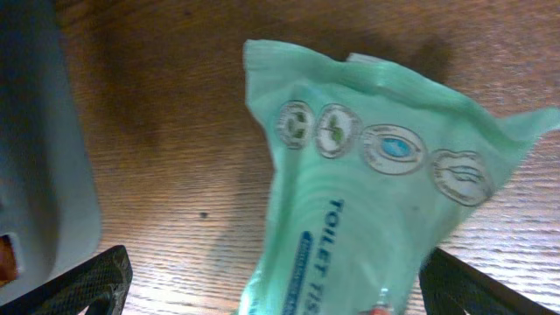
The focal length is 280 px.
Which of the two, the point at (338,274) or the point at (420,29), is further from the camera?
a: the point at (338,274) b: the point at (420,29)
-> b
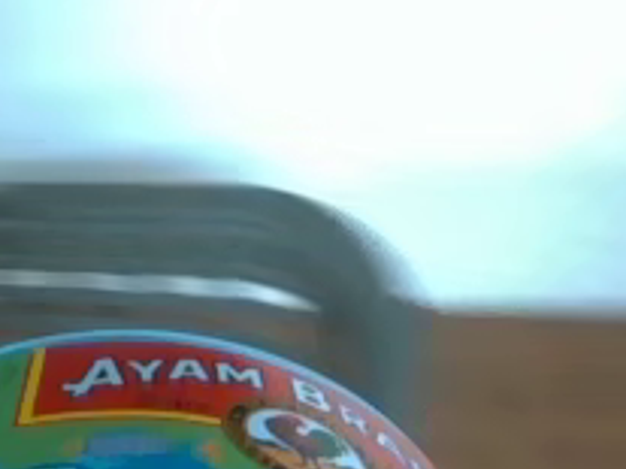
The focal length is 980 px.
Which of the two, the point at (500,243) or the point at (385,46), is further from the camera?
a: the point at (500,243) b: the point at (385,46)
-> a
